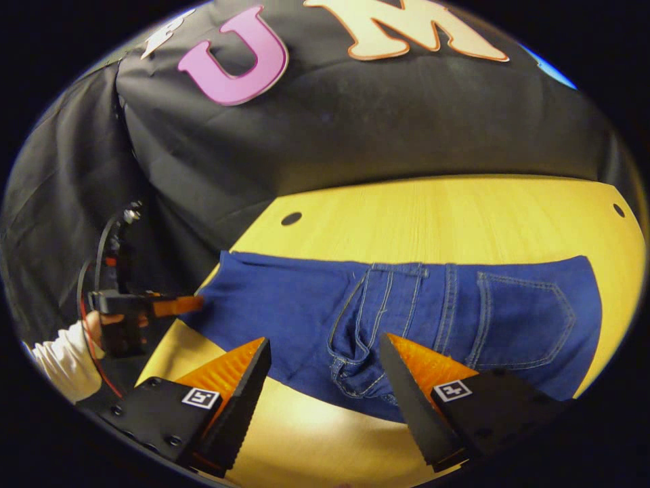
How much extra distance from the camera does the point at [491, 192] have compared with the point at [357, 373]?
158 mm
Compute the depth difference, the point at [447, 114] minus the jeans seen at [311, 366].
94 mm
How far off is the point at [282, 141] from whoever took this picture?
467 mm
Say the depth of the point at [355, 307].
236 mm
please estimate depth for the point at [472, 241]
280 mm
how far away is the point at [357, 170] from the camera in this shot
494 mm
